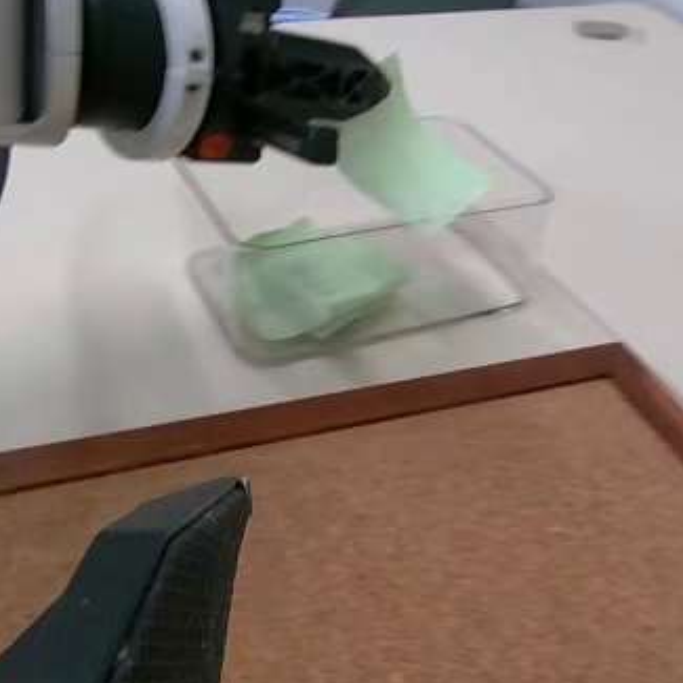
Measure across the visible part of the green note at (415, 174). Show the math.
Actual span ≈ 5.3 cm
Endpoints: (367, 112), (451, 220)
Span in the image = √((451 - 367)² + (220 - 112)²) = 137 px
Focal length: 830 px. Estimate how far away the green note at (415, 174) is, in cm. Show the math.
Distance = focal length × actual span / span in the image = 830 × 5.3 / 137 = 32.1 cm
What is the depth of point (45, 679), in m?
0.061
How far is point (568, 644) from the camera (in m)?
0.237
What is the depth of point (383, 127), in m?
0.324
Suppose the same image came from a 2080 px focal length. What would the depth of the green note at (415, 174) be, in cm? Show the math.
Distance = focal length × actual span / span in the image = 2080 × 5.3 / 137 = 80.5 cm
